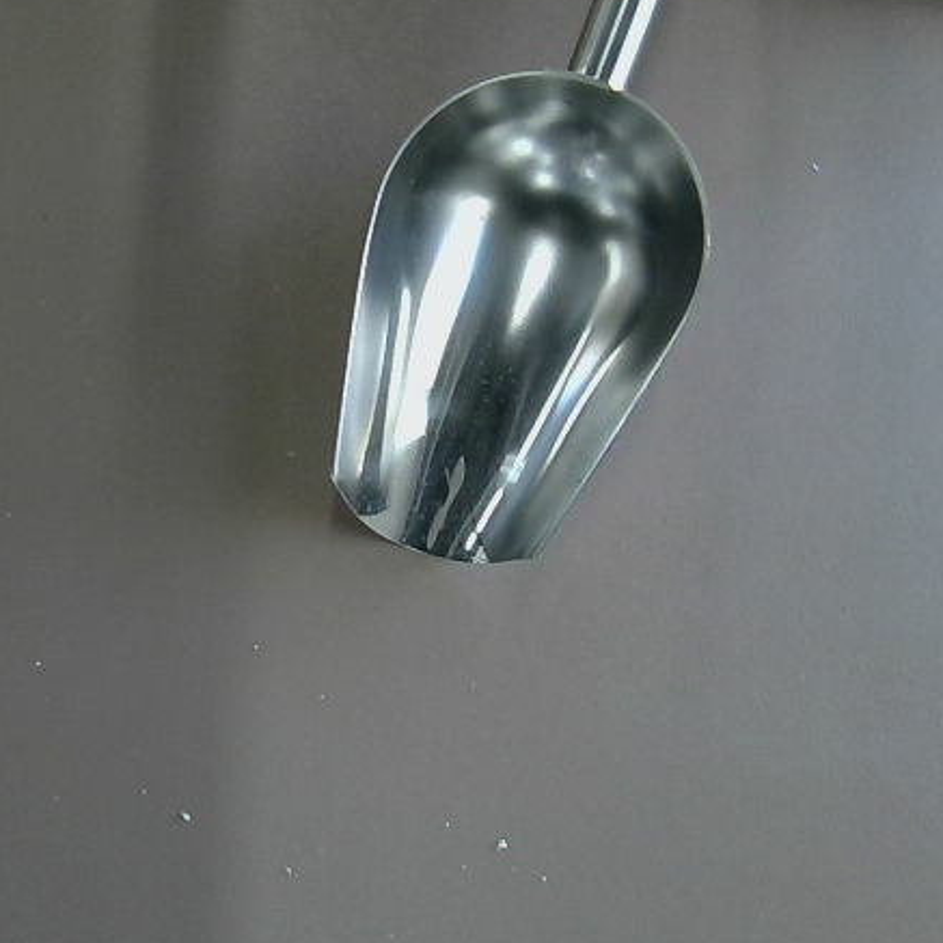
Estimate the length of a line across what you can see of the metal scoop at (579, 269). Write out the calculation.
True size: about 9.8 cm
Opposite edges: (374, 211), (692, 302)
Apparent size = sqrt((692 - 374)^2 + (302 - 211)^2) = 331 px
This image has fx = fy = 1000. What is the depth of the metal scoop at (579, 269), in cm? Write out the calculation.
Depth = focal length * true size / apparent size = 1000 * 9.8 / 331 = 29.6 cm
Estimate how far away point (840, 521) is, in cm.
33.5
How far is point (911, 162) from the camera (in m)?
0.338
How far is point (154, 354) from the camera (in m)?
0.326
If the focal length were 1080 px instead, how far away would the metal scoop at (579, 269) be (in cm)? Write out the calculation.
Depth = focal length * true size / apparent size = 1080 * 9.8 / 331 = 32.0 cm
